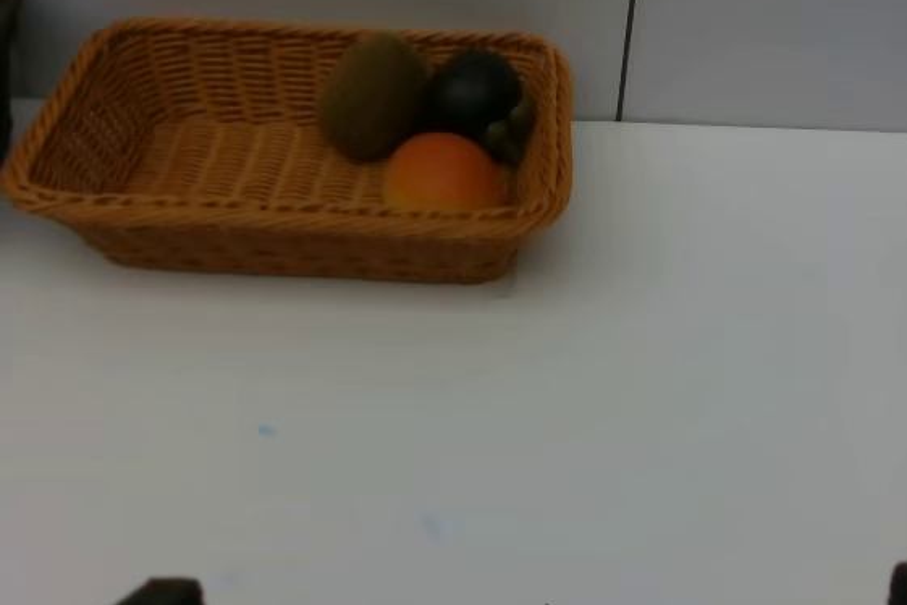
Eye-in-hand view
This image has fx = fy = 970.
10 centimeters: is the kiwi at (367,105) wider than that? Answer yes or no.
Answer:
no
